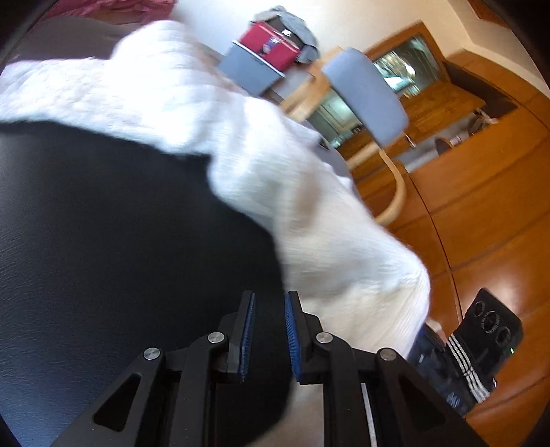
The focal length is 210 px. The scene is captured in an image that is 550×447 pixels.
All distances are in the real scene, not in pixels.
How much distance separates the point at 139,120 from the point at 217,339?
0.17 metres

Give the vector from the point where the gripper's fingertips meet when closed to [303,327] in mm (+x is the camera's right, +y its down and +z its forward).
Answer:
(15, 4, -43)

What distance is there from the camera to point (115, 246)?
0.323ft

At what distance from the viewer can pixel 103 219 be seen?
0.10 metres

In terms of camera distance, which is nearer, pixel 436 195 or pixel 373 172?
pixel 436 195

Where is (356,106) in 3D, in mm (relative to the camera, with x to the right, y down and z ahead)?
(359, -554, 696)

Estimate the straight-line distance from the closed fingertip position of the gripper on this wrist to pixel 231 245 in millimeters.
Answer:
50

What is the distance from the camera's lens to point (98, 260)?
0.289 feet

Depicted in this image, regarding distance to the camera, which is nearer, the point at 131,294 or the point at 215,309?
the point at 131,294

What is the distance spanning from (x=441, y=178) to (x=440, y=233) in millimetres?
394

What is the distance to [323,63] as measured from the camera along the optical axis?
1.939ft

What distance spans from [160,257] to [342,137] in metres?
3.21

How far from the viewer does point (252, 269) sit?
161mm

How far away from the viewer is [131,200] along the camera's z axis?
0.12m

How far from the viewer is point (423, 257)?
930mm

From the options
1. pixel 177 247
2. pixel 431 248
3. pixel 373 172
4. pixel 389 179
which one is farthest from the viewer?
pixel 373 172

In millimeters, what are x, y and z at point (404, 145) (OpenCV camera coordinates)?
(1288, -912, 1590)

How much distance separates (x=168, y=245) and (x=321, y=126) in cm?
317.3

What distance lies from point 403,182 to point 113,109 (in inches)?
34.36

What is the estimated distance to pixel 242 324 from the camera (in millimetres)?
87

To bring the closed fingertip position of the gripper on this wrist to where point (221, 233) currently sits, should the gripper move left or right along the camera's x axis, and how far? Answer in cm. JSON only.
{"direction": "left", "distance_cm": 3.7}

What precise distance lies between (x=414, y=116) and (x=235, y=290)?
8.417ft

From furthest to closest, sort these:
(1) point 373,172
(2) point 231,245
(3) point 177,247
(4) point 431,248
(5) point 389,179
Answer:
(1) point 373,172, (5) point 389,179, (4) point 431,248, (2) point 231,245, (3) point 177,247

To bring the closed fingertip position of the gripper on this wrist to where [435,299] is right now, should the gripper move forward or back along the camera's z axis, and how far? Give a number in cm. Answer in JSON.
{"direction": "forward", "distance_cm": 65.0}

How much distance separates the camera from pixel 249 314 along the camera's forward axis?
0.10 m

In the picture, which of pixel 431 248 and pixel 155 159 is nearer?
pixel 155 159

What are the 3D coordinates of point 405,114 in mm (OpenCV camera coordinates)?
(623, -578, 695)
